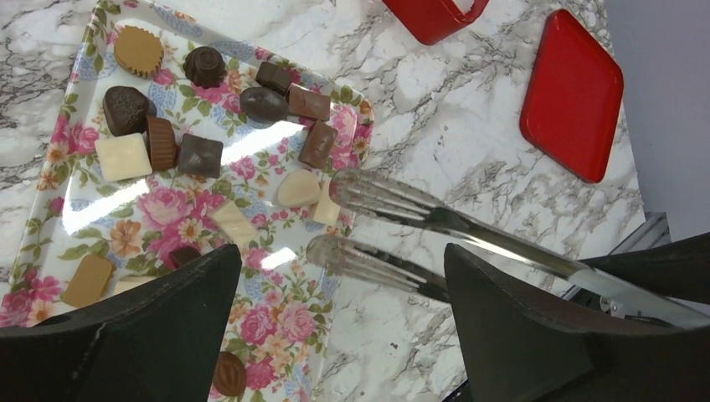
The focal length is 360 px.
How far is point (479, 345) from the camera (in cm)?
10.8
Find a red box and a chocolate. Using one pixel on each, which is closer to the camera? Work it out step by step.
Red box: at (432, 18), depth ≈ 33.5 cm
Chocolate: at (205, 70), depth ≈ 25.5 cm
Depths: 25.5 < 33.5
Closer to the camera: chocolate
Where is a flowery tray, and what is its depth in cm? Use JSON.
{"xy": [124, 221], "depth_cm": 24.5}
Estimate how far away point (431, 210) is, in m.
0.171
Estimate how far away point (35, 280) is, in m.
0.223
